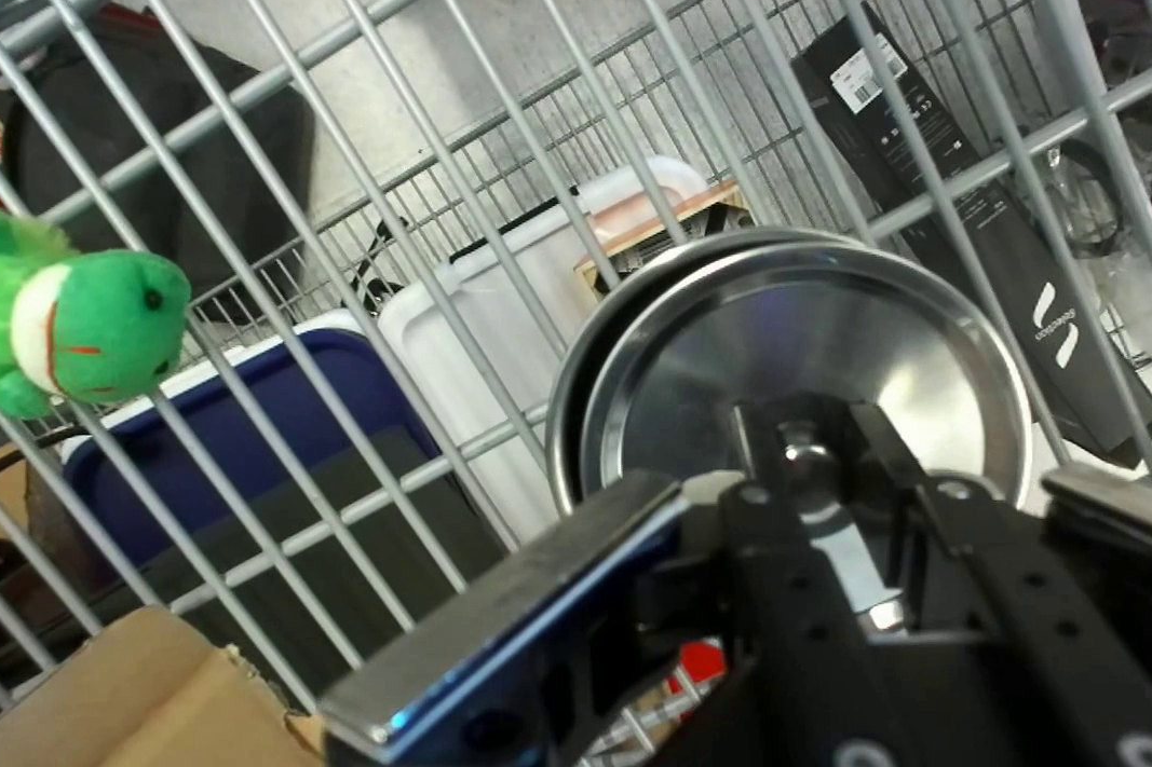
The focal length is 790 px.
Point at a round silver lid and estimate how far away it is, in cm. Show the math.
Location: (795, 326)
Edge pixels: (604, 365), (1018, 375)
Size in the image = √((1018 − 604)² + (375 − 365)²) = 414 px
Actual size ≈ 9.1 cm
Depth = focal length × actual size ÷ size in the image = 790 × 9.1 ÷ 414 = 17.4 cm
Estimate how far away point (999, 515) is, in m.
0.121
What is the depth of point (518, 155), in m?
0.812
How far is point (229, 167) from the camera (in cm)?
78.6
